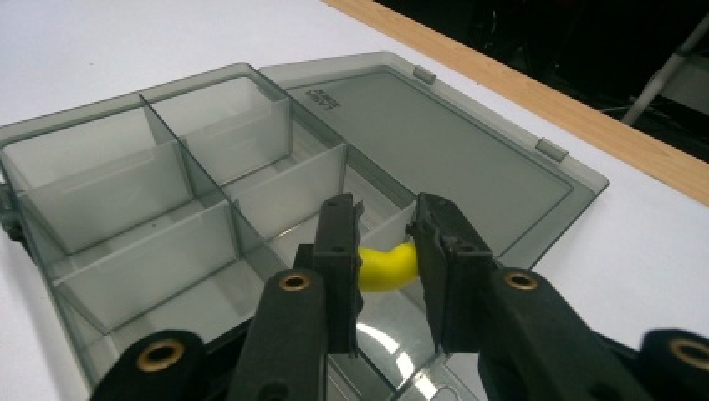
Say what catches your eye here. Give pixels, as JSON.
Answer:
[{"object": "bent yellow earplug", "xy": [382, 269]}, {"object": "box", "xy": [153, 136]}]

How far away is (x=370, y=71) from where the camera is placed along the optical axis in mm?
298

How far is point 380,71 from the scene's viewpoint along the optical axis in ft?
0.989

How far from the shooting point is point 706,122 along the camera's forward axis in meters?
1.473

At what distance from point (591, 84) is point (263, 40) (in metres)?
1.771

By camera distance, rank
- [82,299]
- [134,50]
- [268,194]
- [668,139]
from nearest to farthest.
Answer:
[82,299], [268,194], [134,50], [668,139]

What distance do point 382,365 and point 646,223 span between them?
192mm

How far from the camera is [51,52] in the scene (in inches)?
11.32

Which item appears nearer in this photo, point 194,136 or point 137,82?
point 194,136

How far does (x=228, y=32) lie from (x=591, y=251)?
1.123 ft

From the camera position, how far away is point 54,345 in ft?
0.472

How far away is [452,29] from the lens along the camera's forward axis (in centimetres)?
140.2

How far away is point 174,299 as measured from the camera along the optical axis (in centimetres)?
16.1

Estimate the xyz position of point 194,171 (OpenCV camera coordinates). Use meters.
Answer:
(-0.077, -0.014, 0.176)

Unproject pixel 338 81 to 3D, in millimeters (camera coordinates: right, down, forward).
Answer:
(-12, -91, 277)

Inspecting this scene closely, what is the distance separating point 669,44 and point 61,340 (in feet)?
6.382

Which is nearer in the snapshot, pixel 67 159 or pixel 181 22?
pixel 67 159

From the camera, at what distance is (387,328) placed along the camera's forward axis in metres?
0.162
